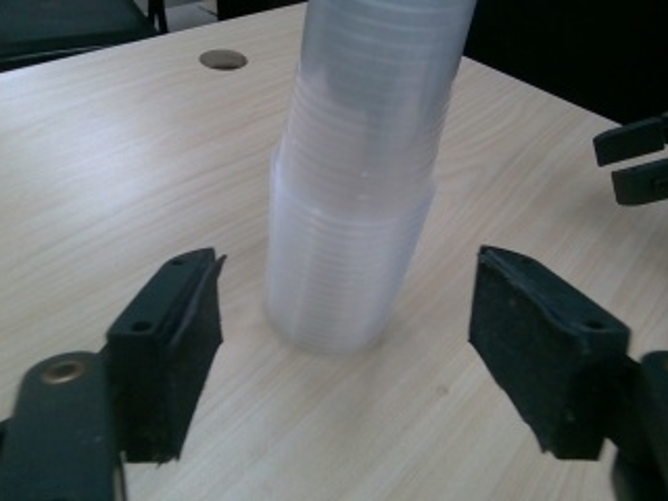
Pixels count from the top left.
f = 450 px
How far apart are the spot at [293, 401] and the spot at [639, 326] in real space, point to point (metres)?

They're about 0.222 metres apart.

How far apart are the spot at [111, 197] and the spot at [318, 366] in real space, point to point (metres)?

They're about 0.182 metres apart.

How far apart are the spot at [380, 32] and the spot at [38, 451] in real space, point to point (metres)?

They're about 0.138 metres apart.

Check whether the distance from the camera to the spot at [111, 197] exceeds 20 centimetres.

Yep.

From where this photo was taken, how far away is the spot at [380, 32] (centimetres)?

14.2 centimetres.

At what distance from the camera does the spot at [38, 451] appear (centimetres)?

It's 5.0 centimetres away.

